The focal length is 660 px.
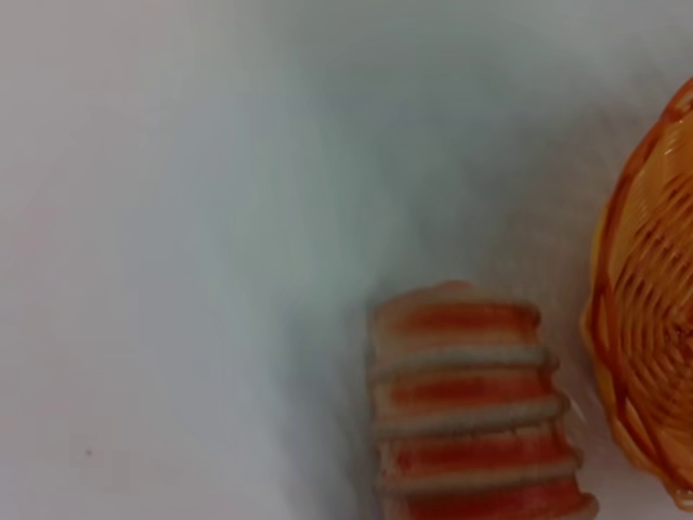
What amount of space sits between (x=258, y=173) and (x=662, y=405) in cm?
15.5

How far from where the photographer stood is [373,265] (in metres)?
0.224

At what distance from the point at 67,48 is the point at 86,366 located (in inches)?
4.14

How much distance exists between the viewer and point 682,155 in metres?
0.239

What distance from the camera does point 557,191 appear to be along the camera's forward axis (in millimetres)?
252

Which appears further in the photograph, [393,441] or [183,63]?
[183,63]

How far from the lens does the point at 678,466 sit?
0.184 meters

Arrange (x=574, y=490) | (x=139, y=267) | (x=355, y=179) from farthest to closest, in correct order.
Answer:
(x=355, y=179)
(x=139, y=267)
(x=574, y=490)

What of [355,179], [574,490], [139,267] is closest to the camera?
[574,490]

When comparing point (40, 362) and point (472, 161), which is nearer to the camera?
point (40, 362)

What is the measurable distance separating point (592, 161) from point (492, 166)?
1.72 inches

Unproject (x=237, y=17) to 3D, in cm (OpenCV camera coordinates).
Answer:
(-3.6, -8.8, 23.8)

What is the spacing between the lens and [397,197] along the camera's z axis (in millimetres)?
235

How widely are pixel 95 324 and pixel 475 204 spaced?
0.136 meters

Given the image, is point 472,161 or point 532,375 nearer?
point 532,375

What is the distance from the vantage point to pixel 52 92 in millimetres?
213

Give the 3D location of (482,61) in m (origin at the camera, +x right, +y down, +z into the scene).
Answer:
(0.056, -0.080, 0.261)

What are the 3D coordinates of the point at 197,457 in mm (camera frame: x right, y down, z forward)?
(-41, 56, 192)

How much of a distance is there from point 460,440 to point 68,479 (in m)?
0.107

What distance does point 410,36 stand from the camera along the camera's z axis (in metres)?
0.256

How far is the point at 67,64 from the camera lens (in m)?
0.217

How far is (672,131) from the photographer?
8.72 inches

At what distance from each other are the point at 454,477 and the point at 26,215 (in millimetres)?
144
